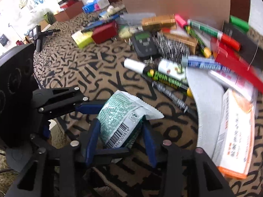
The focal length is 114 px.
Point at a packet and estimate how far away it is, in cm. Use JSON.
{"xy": [119, 123], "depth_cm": 10.8}
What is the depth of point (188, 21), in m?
0.184
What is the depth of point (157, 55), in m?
0.190
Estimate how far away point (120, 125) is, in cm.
10.7
